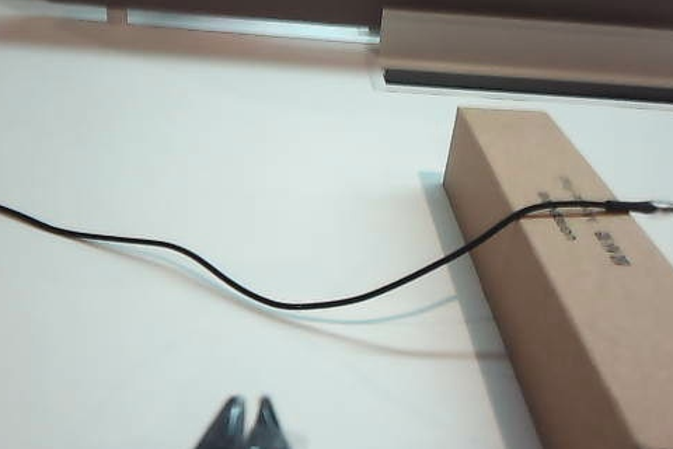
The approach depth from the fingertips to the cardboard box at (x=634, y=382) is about 0.106 metres.
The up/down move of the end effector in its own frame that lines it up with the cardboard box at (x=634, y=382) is 0.106 metres down.
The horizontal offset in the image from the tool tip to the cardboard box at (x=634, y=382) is 0.128 metres to the right.
